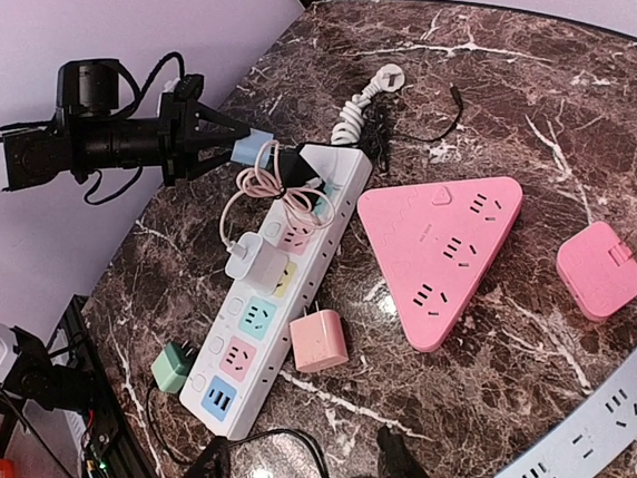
> If the two were slid sideways, each keeping its distance from the camera, until they overlapped in the picture, which of the power strip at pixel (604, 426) or the white plug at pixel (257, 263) would be partly hidden?
The white plug.
> Suppose the white plug stays put and the pink charger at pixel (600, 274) gets nudged away from it. Seen from the camera, does the pink charger slide right or left?
Right.
> If the gripper pushed the pink charger sideways away from itself, which way would the pink charger slide, right or left, from the camera's view?
Right.
> If the gripper ignored the item closer to the image's top edge, which of the power strip or the white plug would it pick?
The power strip.
> If the pink charger is ranked as more distant from the camera than the white plug, is that ranking correct or wrong?
Wrong.
> If the power strip were in the middle of the frame, which direction, right or left, would the camera turn to put the white plug there instead?
Left.
